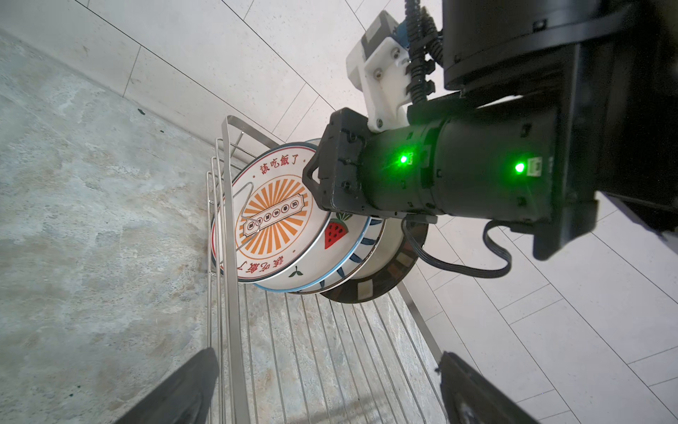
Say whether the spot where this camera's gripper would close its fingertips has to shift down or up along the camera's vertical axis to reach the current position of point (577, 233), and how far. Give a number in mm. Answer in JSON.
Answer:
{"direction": "up", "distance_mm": 48}

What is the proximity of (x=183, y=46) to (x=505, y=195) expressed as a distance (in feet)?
1.583

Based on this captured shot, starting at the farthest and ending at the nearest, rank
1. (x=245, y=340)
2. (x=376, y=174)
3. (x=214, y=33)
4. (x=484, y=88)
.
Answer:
(x=214, y=33) > (x=245, y=340) > (x=376, y=174) > (x=484, y=88)

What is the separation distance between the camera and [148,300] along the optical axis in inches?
8.92

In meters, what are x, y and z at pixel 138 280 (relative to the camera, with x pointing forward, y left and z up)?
(0.231, 0.185, -0.049)

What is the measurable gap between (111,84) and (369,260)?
48.3 cm

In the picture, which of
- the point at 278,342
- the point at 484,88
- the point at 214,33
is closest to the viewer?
the point at 484,88

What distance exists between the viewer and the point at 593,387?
49.8 cm

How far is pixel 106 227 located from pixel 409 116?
29.8 cm

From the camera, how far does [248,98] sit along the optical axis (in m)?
0.459

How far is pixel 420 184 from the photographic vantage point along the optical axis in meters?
0.139

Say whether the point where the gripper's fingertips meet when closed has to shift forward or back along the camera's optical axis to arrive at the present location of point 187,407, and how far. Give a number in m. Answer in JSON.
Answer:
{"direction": "back", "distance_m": 0.023}

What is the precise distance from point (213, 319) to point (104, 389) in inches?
3.83

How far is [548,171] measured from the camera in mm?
94

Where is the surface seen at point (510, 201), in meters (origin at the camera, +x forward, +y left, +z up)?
(0.108, -0.084, 0.010)

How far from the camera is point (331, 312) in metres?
0.405

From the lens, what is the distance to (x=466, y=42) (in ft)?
0.335

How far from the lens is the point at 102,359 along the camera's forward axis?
181mm

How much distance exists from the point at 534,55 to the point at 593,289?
28.16 inches

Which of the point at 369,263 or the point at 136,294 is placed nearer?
the point at 136,294

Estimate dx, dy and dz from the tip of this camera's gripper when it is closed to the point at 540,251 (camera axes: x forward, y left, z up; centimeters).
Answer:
(1.6, -10.0, 4.0)

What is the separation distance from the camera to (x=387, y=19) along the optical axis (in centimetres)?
16.8

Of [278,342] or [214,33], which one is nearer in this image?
[278,342]

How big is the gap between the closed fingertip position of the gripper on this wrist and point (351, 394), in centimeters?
29.1

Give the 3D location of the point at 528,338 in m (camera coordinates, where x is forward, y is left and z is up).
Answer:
(0.584, -0.498, -0.260)

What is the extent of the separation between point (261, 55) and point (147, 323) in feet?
1.372

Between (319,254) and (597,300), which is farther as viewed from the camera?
(597,300)
